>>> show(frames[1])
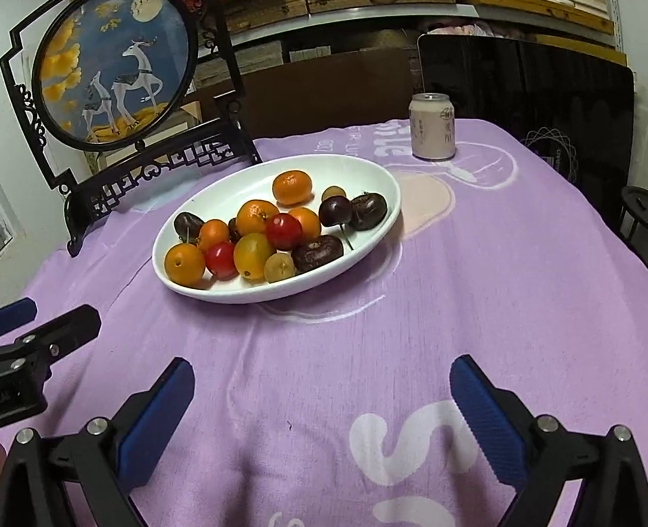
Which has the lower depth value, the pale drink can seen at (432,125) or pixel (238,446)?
pixel (238,446)
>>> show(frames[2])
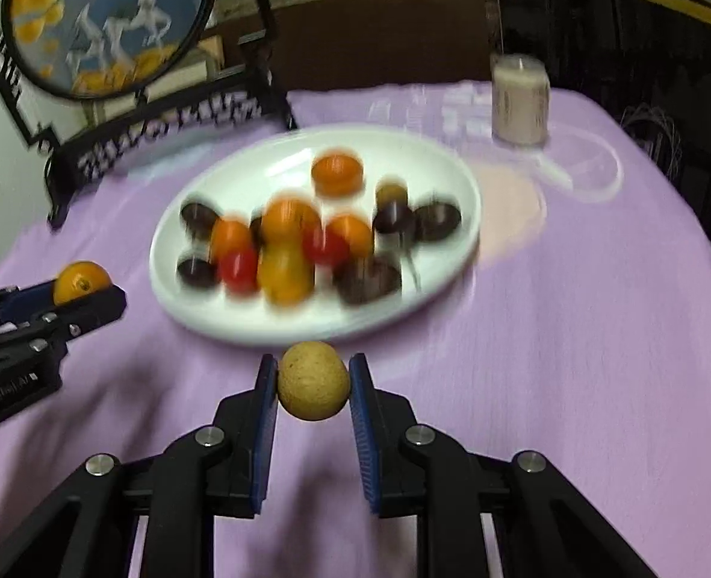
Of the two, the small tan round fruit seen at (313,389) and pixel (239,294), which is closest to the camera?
small tan round fruit seen at (313,389)
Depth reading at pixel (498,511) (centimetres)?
6.9
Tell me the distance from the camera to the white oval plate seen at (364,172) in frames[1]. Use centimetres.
34.2
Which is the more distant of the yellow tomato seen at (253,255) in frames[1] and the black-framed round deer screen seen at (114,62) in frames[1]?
black-framed round deer screen
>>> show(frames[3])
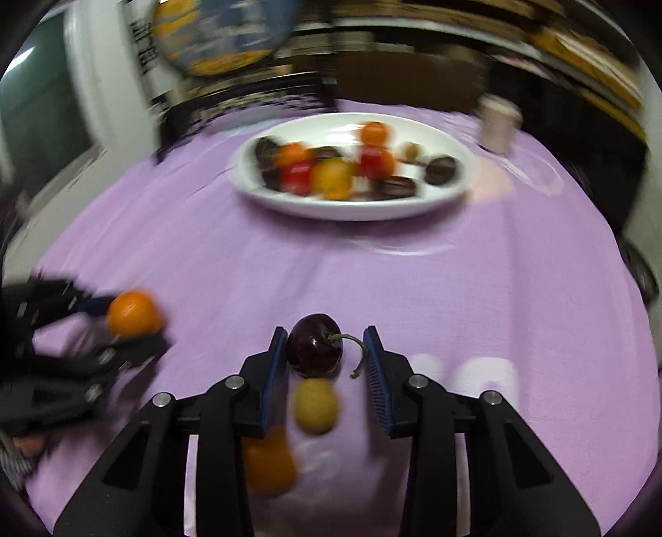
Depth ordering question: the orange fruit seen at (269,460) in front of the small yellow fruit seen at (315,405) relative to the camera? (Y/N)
Y
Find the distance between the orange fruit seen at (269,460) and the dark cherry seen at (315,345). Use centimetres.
5.5
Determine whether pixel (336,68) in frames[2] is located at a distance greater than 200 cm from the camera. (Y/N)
N
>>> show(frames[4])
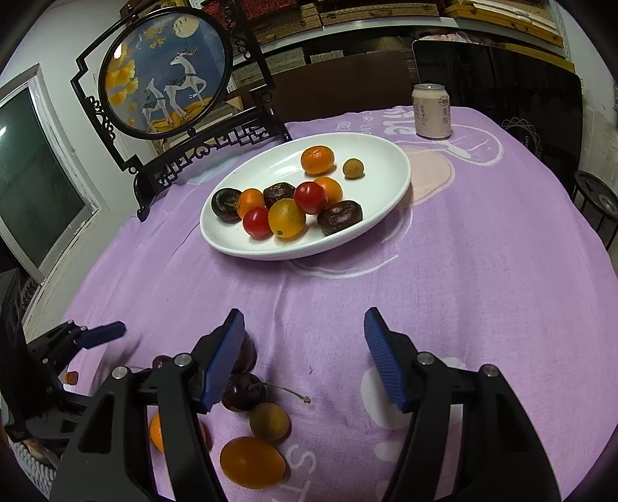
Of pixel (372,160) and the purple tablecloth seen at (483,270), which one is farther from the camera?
pixel (372,160)
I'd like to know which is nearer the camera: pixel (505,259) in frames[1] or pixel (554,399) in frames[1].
pixel (554,399) in frames[1]
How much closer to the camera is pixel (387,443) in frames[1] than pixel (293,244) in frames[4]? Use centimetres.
8.4
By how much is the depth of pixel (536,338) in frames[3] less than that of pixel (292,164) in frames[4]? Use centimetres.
23.2
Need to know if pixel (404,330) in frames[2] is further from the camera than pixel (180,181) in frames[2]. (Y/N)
N
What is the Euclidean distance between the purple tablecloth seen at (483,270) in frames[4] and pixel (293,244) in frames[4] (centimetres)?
17.2
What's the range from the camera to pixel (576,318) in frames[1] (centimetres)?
16.3
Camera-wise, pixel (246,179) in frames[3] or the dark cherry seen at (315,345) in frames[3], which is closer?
dark cherry seen at (315,345) in frames[3]
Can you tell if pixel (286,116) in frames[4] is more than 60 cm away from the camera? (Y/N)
Y
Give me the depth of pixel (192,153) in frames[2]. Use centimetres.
46.8
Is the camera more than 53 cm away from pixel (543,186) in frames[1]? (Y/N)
N
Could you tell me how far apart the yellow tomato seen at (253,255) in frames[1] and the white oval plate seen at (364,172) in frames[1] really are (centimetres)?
17.3
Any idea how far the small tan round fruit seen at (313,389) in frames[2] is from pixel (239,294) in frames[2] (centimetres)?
14.8
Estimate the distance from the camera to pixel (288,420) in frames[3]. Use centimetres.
11.1
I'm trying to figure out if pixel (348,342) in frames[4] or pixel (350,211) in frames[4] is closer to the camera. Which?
pixel (348,342) in frames[4]
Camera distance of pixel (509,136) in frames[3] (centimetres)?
27.5
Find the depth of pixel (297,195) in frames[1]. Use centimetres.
33.4
